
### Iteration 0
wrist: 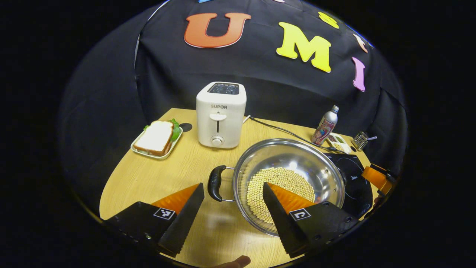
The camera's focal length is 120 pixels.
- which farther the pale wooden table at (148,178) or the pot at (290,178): pot

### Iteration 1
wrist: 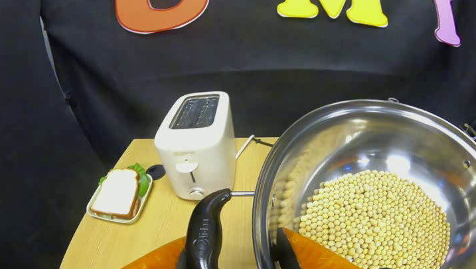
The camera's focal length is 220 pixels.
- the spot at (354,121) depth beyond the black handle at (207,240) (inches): 4
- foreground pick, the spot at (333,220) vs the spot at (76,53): spot at (333,220)
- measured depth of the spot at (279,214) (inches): 6
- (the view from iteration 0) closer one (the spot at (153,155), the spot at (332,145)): spot at (153,155)
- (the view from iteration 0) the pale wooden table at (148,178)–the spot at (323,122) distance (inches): 23
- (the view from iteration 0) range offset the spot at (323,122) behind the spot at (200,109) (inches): 4
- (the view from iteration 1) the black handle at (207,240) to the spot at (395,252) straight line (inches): 6
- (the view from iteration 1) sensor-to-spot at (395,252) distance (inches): 5
